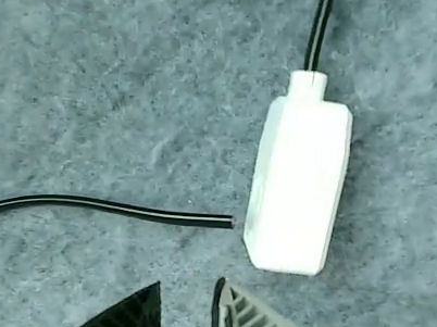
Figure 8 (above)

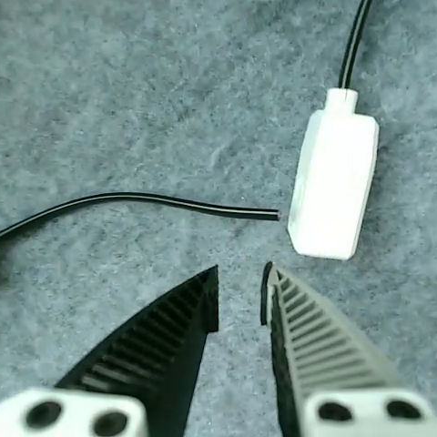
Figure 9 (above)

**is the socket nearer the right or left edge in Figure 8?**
right

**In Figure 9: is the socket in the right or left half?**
right

